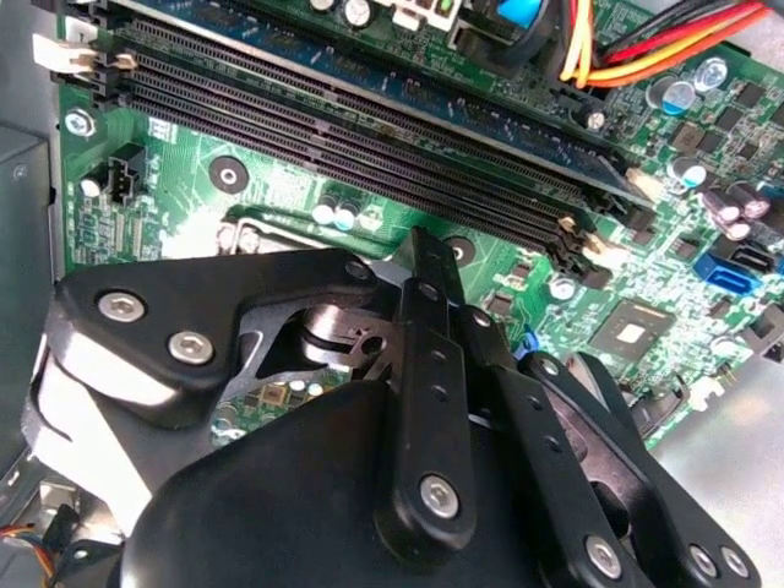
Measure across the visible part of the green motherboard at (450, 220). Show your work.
Real span ≈ 20.6 cm
Edge pixels: (63, 179), (708, 248)
Span in pixels = √((708 − 63)² + (248 − 179)²) = 649 px
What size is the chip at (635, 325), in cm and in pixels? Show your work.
Real span ≈ 2.2 cm
Edge pixels: (614, 354), (650, 307)
Span in pixels = √((650 − 614)² + (354 − 307)²) = 59 px
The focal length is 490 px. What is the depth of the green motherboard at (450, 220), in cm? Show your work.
Depth = focal length × real span ÷ span in pixels = 490 × 20.6 ÷ 649 = 15.6 cm
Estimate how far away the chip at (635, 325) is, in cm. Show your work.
Depth = focal length × real span ÷ span in pixels = 490 × 2.2 ÷ 59 = 18.3 cm
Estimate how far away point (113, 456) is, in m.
0.069
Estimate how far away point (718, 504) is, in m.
0.211
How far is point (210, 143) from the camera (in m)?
0.143
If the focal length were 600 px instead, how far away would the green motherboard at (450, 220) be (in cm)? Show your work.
Depth = focal length × real span ÷ span in pixels = 600 × 20.6 ÷ 649 = 19.0 cm
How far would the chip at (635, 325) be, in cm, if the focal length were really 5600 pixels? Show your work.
Depth = focal length × real span ÷ span in pixels = 5600 × 2.2 ÷ 59 = 208.8 cm
